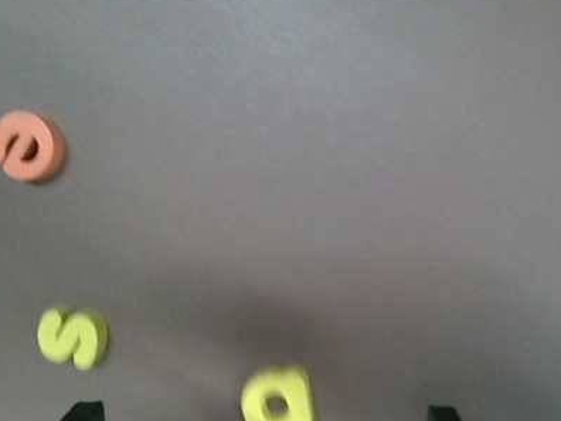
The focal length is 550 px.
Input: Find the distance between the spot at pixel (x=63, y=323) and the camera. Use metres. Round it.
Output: 0.21 metres
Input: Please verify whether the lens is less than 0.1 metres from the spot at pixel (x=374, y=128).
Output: Nope
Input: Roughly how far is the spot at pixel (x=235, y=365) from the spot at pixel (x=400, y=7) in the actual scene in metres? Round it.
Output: 0.14 metres
